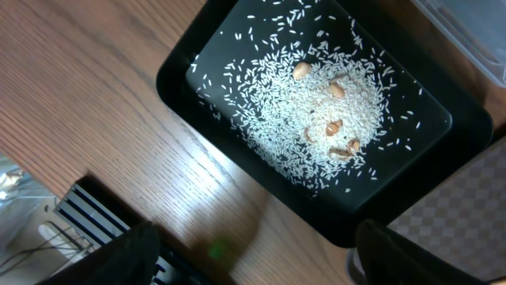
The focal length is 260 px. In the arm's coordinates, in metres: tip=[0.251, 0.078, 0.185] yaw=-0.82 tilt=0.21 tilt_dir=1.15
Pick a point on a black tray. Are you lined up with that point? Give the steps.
Black tray: at (454, 134)
Where the gripper would land: (268, 127)
Gap right in the picture ≈ 0.188 m
Gap up in the picture ≈ -0.001 m
Picture right, in the arm's axes = (cos(yaw), sin(yaw)) = (cos(-0.82), sin(-0.82)) = (0.682, -0.731)
Picture up, in the arm's axes = (-sin(yaw), cos(yaw)) = (0.731, 0.682)
Move = gap right · picture right + gap up · picture up = 0.188 · (0.682, -0.731) + (-0.001) · (0.731, 0.682) = (0.127, -0.138) m
Goal = tip + move = (0.251, 0.078) + (0.127, -0.138) = (0.378, -0.060) m
Distance to move = √(0.127² + (-0.138)²) = 0.188 m
Lined up (within 0.02 m)? 0.188 ≥ 0.02, so no
